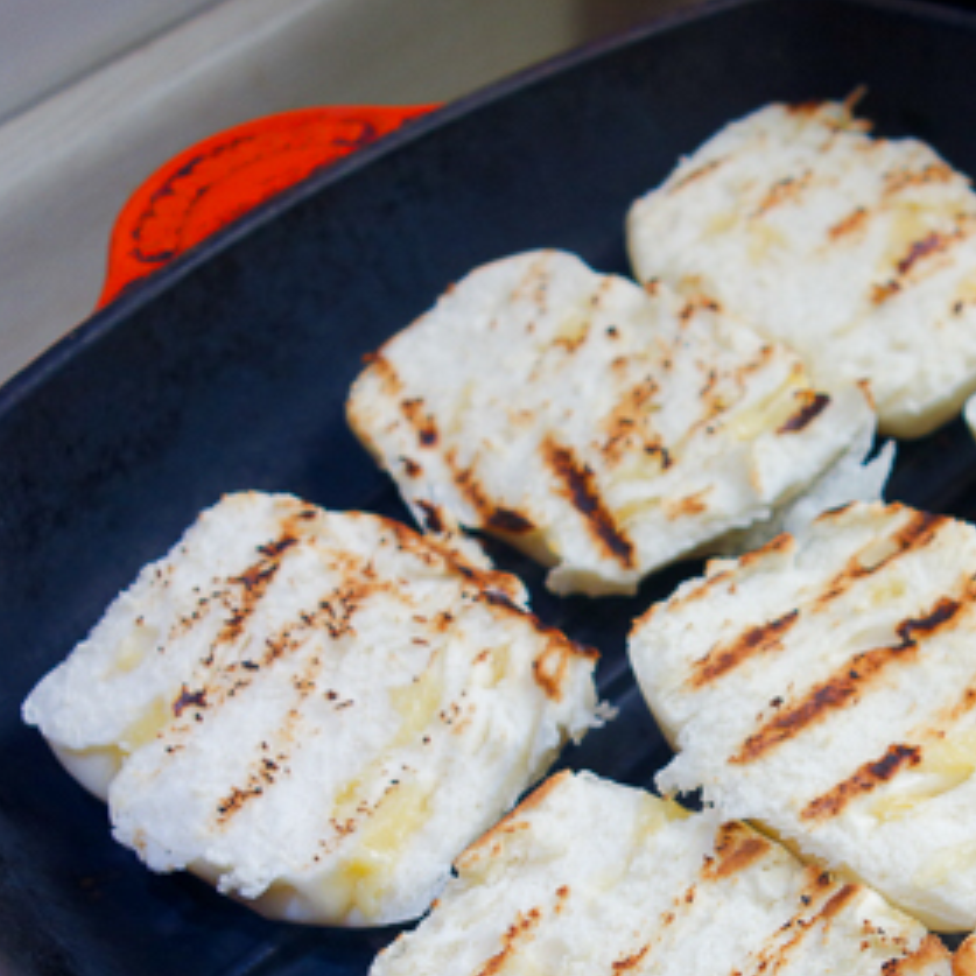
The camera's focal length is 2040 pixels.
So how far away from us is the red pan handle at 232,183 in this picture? Roughly 40.8 centimeters.
